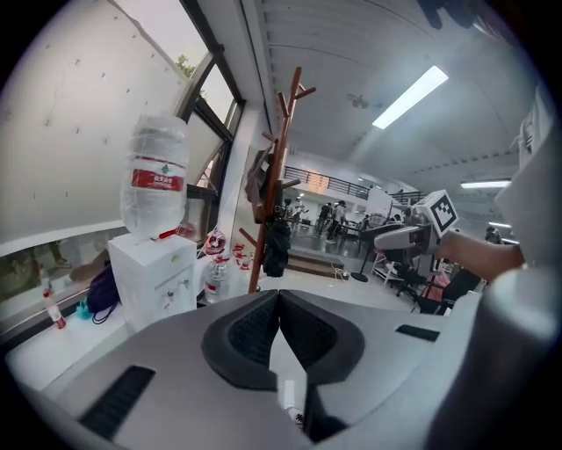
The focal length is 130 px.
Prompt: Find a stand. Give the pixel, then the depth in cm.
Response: (x=274, y=177), 44.2 cm

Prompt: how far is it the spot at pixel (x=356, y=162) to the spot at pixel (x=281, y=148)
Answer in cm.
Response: ~378.6 cm

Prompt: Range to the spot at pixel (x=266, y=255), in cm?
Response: Roughly 45.1 cm from the viewpoint.

